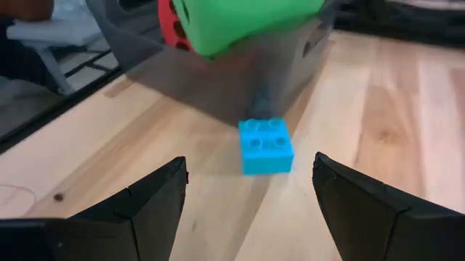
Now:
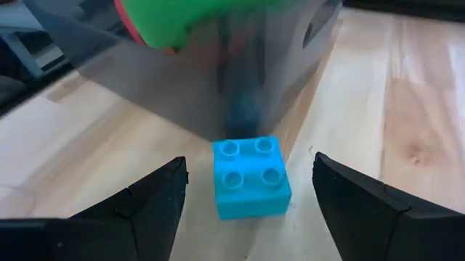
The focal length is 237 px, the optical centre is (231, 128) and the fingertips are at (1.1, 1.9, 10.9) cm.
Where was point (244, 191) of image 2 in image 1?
[262, 151]
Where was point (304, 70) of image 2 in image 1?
[303, 77]
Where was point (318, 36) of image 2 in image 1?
[313, 52]
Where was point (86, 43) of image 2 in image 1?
[138, 52]
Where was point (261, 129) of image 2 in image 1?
[272, 115]
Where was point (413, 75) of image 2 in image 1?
[388, 83]
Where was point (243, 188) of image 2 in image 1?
[261, 149]
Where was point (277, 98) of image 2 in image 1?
[284, 94]
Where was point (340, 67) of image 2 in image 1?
[331, 77]
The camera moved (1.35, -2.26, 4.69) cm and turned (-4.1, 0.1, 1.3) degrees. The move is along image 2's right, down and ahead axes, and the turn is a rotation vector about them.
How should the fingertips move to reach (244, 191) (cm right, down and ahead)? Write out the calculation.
Same point in image 1: (262, 151)
Lens distortion: small
Corrected for the turn = (262, 151) rotated by (4.1, -0.1, -1.3) degrees = (262, 133)
Parallax in y = 133 - 191 = -58 px
Pixels from centre = 133 - 128 = 5 px
Depth = (focal length * move down - pixels from centre * move ahead) / parallax = (237 * (-2.26) - 5 * 4.69) / (-58) = (-535.62 - 23.45) / (-58) = -559.07 / (-58) = 9.6 cm
Right of the camera = (x - centre x) * depth / focal length = (244 - 231) * 9.6 / 237 = 0.5 cm
Down from the camera = (y - centre y) * depth / focal length = (191 - 128) * 9.6 / 237 = 2.6 cm
From the fingertips = (right, down, depth) - fingertips = (0.5, 2.6, 9.6) - (1.1, 1.9, 10.9) = (-0.6, 0.7, -1.3) cm
Is that point where the fingertips would close? yes
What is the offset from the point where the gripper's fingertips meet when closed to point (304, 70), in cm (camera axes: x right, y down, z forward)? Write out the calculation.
Same point in image 1: (303, 77)
Lens distortion: small
Corrected for the turn = (303, 77) rotated by (4.1, -0.1, -1.3) degrees = (302, 57)
Parallax in y = 57 - 70 = -13 px
Pixels from centre = 57 - 128 = -71 px
Depth = (focal length * move down - pixels from centre * move ahead) / parallax = (237 * (-2.26) - (-71) * 4.69) / (-13) = (-535.62 - (-332.99)) / (-13) = -202.63 / (-13) = 15.6 cm
Right of the camera = (x - centre x) * depth / focal length = (304 - 231) * 15.6 / 237 = 4.8 cm
Down from the camera = (y - centre y) * depth / focal length = (70 - 128) * 15.6 / 237 = -3.8 cm
From the fingertips = (right, down, depth) - fingertips = (4.8, -3.8, 15.6) - (1.1, 1.9, 10.9) = (3.7, -5.7, 4.7) cm
Is that point where the fingertips would close? no
